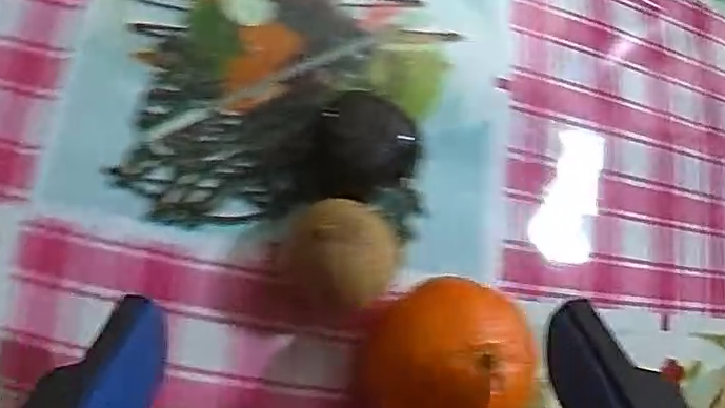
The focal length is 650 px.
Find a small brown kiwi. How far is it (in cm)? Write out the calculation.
Position in the image: (337, 256)
Opposite edges: (287, 229), (393, 278)
Apparent span = √((393 - 287)² + (278 - 229)²) = 117 px
True span ≈ 2.6 cm
Distance = focal length · true span / apparent span = 650 · 2.6 / 117 = 14.4 cm
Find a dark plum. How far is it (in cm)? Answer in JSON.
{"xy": [366, 138], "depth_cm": 15.1}
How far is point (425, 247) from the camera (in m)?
0.17
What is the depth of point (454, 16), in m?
0.19
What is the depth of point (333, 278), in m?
0.14
